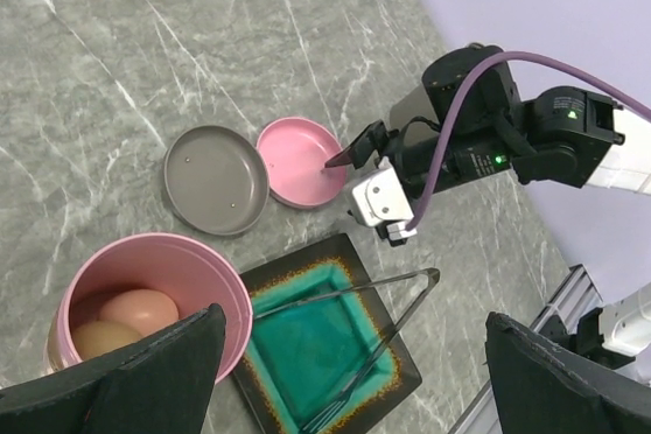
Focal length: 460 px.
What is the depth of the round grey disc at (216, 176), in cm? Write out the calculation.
Physical size ≈ 11.0 cm
Endpoints: (216, 126), (216, 233)
Size in the image = 233 − 126 = 107 px
Distance from the camera = focal length × physical size / size in the image = 460 × 11.0 / 107 = 47.3 cm
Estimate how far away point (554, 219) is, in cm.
94.5
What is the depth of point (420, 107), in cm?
66.1
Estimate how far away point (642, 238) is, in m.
0.87
